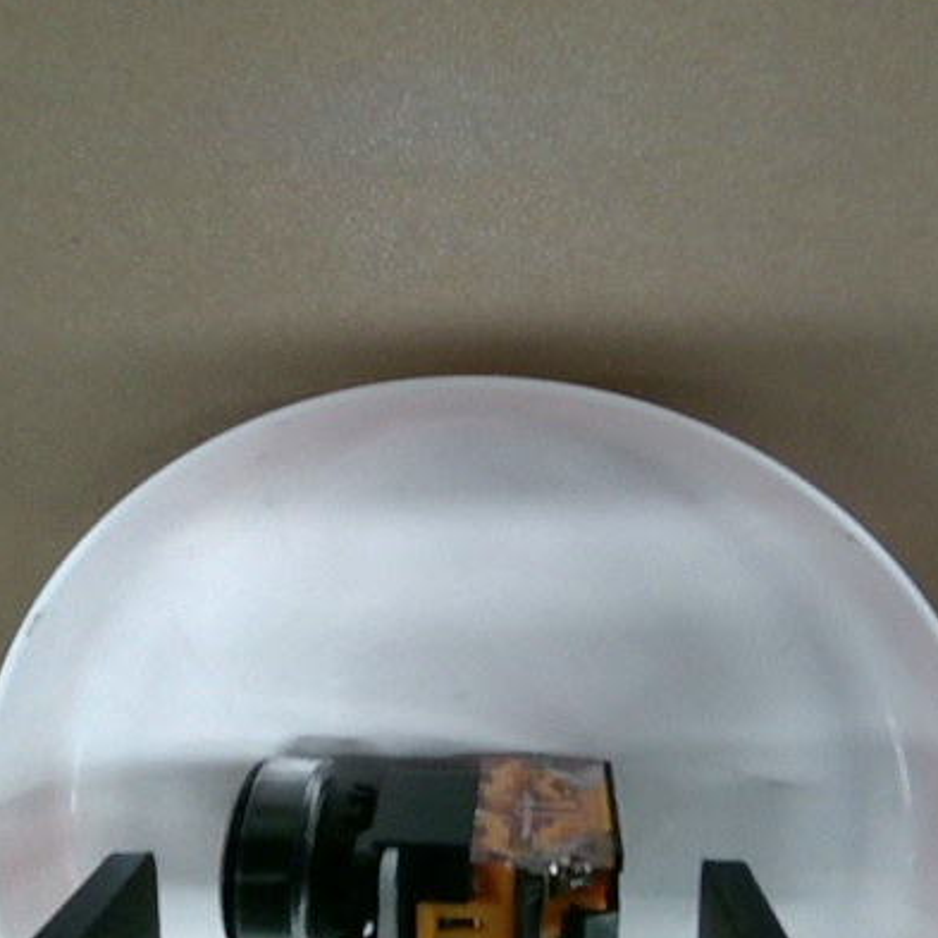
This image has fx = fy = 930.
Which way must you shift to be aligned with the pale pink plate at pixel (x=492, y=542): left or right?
Right.
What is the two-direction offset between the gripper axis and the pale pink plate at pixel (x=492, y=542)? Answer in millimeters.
Aligning the claw with the pale pink plate at pixel (x=492, y=542) in the tool frame takes 10 millimeters to the right and 59 millimeters up.
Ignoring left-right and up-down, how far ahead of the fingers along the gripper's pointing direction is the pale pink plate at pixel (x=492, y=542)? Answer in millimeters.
The pale pink plate at pixel (x=492, y=542) is 10 millimeters ahead.
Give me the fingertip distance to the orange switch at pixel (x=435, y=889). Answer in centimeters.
Close to 1.6 centimeters.
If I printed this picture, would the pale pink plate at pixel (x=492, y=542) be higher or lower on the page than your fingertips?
In the picture, the pale pink plate at pixel (x=492, y=542) appears higher than the fingertips.
